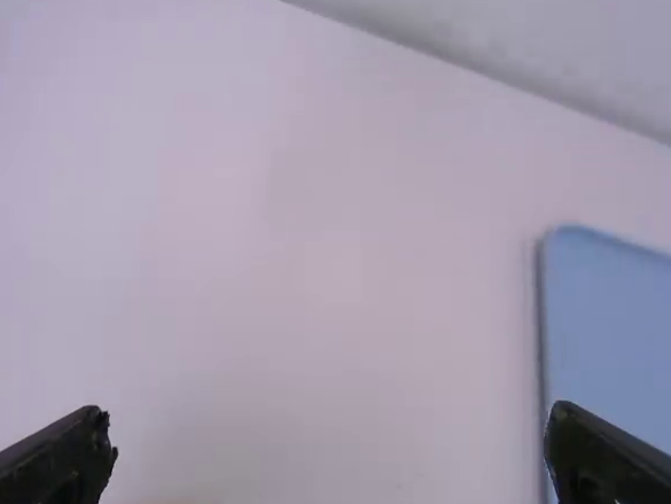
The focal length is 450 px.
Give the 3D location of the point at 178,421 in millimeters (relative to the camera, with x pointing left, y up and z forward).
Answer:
(84, -90, 234)

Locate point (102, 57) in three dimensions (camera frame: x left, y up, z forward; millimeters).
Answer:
(156, 130, 298)

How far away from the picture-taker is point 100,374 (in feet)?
0.76

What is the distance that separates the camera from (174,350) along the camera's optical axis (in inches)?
9.70

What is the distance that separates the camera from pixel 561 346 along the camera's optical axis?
0.33m

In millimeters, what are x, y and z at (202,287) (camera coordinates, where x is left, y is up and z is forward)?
(79, -21, 264)

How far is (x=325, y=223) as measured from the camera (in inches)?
11.99

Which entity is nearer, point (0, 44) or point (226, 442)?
point (226, 442)

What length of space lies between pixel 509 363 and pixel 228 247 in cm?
20.4

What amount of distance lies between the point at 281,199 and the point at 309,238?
0.03 m

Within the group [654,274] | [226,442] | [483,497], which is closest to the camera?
[226,442]

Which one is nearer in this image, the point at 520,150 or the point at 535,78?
the point at 520,150

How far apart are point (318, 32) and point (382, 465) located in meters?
0.32

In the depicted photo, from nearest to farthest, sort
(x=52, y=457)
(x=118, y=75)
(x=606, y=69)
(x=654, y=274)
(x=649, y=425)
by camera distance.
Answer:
(x=52, y=457)
(x=118, y=75)
(x=649, y=425)
(x=654, y=274)
(x=606, y=69)

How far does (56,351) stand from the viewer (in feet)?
0.75

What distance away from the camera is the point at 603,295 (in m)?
0.35

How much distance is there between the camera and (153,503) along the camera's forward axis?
0.714 ft

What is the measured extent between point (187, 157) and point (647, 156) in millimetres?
424

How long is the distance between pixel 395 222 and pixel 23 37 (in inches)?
10.71

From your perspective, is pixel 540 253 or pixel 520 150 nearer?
pixel 540 253

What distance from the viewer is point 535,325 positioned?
0.33 metres

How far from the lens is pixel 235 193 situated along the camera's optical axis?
292 mm

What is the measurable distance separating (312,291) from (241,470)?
0.11m
